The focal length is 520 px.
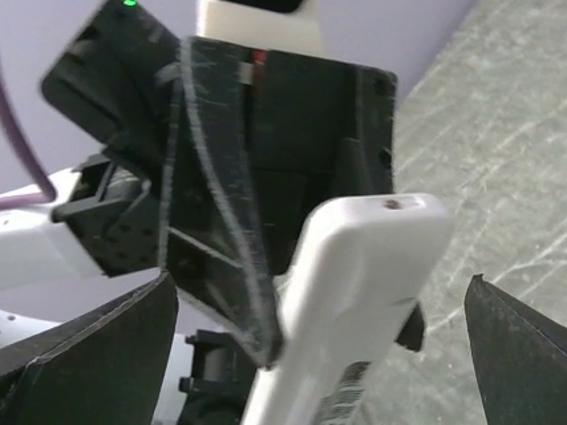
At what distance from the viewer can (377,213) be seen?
144 mm

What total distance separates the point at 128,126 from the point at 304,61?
108 mm

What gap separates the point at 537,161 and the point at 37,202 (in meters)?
0.411

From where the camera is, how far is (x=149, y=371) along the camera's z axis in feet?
0.428

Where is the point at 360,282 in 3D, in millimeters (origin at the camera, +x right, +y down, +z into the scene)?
(22, 20, 149)

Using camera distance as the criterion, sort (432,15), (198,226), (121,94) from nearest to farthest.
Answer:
(198,226) → (121,94) → (432,15)

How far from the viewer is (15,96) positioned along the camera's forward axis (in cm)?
65.3

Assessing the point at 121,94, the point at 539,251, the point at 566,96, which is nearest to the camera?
the point at 121,94

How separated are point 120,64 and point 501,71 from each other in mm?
461

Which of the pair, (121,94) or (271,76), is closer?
(271,76)

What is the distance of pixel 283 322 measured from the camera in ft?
0.545

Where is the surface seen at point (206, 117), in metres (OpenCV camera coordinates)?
(-0.027, -0.034, 0.194)

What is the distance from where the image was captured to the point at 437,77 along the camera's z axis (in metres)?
0.681

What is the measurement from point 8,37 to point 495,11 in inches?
23.11

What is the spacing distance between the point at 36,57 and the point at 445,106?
0.490 meters

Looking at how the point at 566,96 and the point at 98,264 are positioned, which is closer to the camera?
the point at 98,264

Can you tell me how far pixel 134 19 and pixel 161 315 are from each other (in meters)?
0.185

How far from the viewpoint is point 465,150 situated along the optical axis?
1.831 feet

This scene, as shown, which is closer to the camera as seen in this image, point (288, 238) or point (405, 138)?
point (288, 238)

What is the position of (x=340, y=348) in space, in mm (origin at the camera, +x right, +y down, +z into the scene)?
(19, 44, 166)

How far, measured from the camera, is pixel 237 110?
0.199 m

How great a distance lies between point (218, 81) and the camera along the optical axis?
0.199m

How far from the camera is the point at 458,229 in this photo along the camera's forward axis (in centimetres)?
50.5
